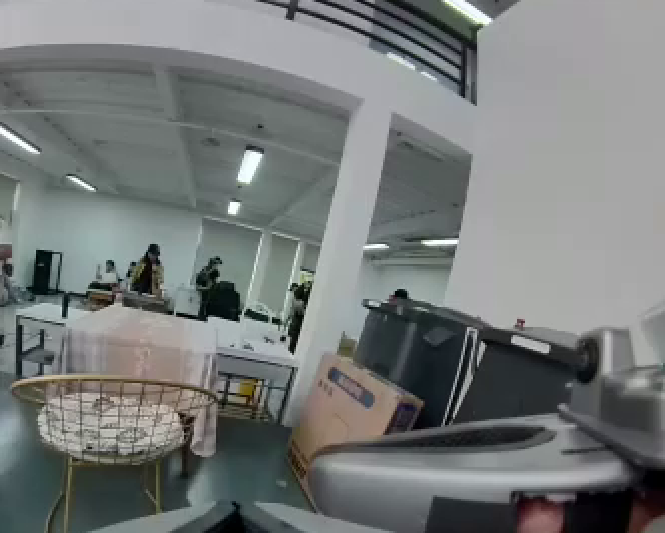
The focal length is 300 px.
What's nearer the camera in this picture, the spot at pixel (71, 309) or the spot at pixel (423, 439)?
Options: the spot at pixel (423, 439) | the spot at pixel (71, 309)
the spot at pixel (423, 439)
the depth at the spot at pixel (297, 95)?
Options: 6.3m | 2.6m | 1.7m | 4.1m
2.6m
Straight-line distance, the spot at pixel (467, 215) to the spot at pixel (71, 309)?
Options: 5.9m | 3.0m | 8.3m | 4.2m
3.0m
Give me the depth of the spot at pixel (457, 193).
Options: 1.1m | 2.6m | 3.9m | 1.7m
3.9m
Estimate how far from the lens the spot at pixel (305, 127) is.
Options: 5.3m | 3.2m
3.2m
